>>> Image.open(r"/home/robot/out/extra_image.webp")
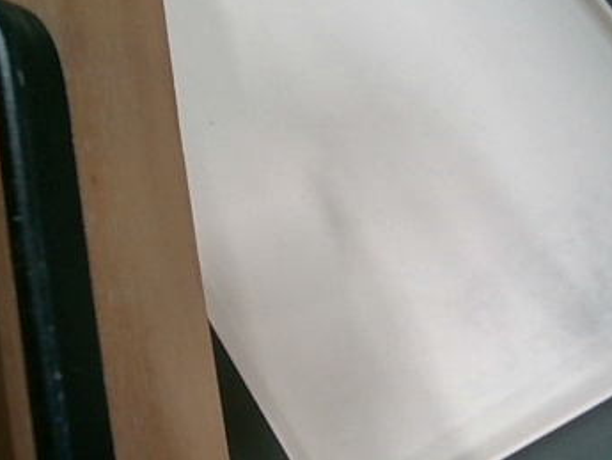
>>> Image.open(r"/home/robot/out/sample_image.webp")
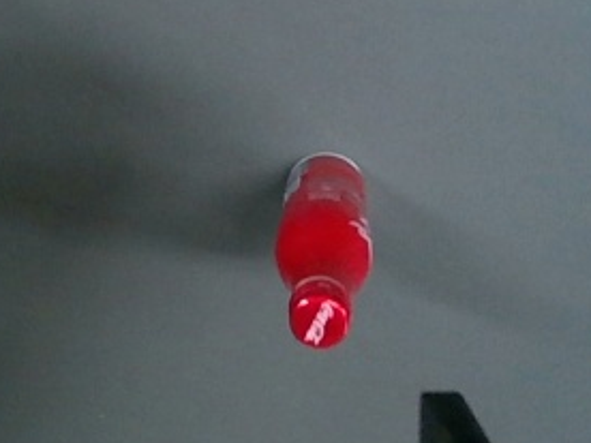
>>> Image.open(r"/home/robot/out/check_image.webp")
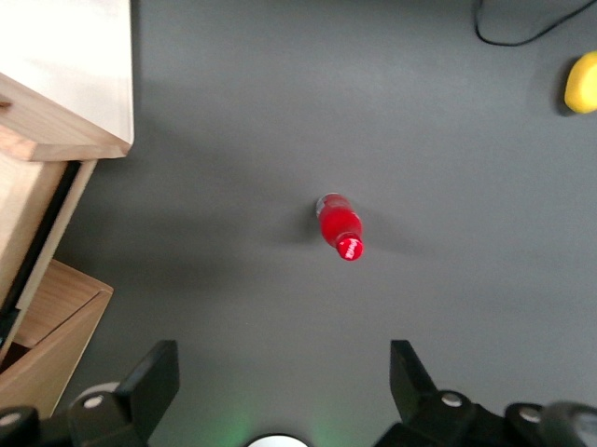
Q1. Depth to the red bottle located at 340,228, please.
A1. 42.0cm

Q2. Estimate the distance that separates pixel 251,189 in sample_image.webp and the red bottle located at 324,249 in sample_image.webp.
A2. 15.0cm

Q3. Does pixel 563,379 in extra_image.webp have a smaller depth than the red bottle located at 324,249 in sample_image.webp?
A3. Yes

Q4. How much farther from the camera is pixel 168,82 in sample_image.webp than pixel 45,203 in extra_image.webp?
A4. 40.7cm

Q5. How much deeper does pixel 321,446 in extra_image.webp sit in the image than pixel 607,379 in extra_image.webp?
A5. 5.9cm

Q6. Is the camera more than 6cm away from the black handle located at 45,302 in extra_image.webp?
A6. Yes

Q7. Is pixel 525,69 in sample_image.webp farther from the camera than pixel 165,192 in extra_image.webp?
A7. Yes

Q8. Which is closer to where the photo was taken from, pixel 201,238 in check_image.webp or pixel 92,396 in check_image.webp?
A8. Pixel 92,396 in check_image.webp

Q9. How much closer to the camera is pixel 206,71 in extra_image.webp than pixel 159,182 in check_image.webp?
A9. 13.2cm

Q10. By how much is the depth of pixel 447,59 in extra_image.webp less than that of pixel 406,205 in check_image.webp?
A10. 21.4cm

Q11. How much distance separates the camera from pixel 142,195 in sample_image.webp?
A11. 56.5cm

